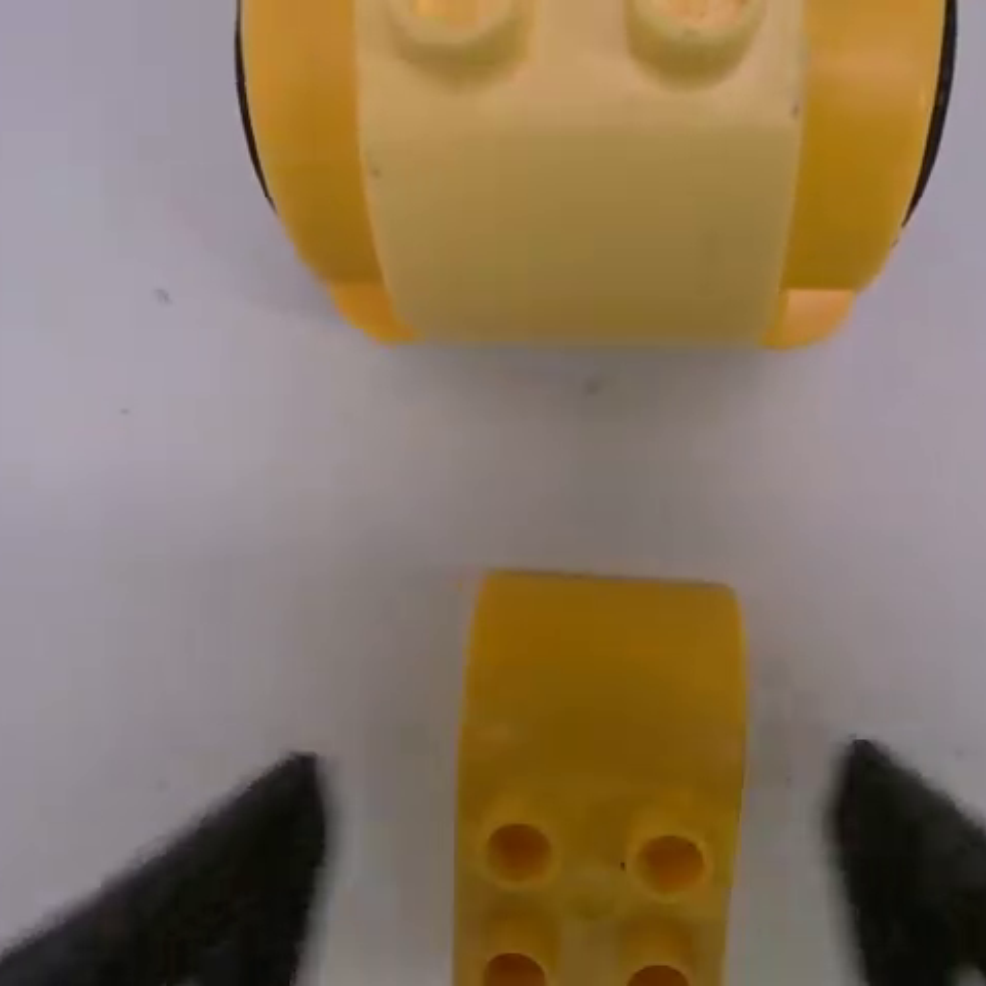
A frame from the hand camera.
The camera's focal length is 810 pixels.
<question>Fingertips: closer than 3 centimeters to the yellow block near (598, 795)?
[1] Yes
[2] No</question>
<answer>[1]</answer>
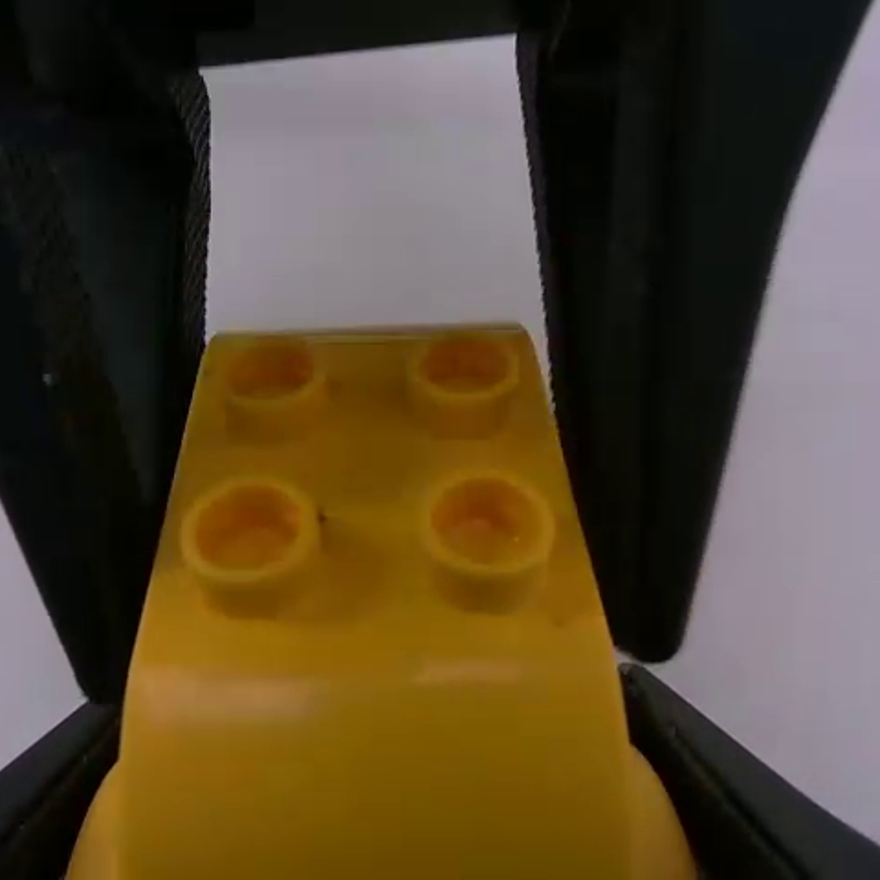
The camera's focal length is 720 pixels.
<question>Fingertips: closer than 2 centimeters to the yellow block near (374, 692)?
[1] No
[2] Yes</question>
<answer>[1]</answer>
